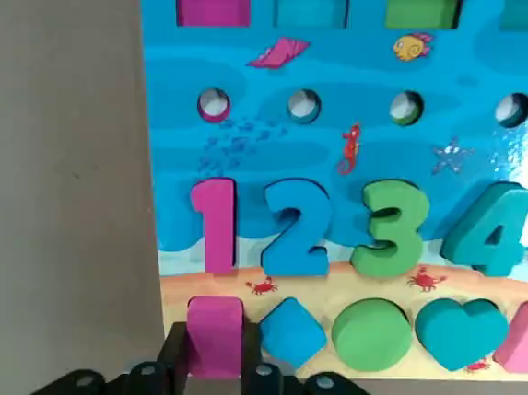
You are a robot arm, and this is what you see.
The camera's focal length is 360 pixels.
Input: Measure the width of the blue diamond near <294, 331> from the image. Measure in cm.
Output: approximately 2.5 cm
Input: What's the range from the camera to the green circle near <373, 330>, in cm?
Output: approximately 14.8 cm
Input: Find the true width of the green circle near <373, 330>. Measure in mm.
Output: approximately 32 mm
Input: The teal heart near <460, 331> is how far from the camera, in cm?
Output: approximately 14.7 cm
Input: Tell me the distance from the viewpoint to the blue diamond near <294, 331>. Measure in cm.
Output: approximately 14.8 cm
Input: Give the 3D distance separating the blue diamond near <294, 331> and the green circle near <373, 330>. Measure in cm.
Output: approximately 3.3 cm
